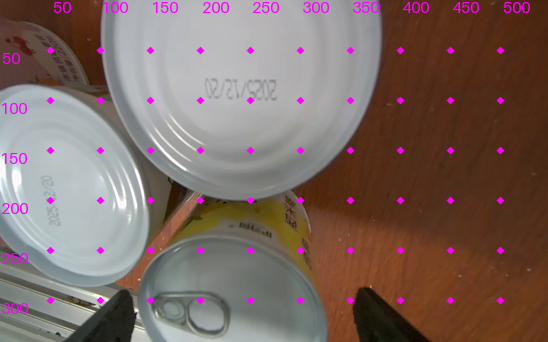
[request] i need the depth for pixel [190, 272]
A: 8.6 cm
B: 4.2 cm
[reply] A
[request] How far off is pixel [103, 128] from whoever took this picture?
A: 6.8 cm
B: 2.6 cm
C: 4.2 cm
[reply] A
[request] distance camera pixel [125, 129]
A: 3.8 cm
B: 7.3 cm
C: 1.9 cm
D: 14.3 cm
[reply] B
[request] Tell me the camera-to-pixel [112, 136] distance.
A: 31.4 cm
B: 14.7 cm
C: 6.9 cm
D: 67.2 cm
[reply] C
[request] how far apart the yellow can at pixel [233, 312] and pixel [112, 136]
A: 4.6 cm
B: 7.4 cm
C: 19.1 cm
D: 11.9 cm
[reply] B
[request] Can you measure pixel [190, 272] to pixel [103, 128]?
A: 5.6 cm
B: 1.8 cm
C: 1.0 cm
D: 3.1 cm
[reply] A
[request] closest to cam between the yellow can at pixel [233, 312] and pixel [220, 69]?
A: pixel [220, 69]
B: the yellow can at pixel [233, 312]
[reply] A
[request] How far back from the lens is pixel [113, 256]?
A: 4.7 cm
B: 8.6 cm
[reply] B
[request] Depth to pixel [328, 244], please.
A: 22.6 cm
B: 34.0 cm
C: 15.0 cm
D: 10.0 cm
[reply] C
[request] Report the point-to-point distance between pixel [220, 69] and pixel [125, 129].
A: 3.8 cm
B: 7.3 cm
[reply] A
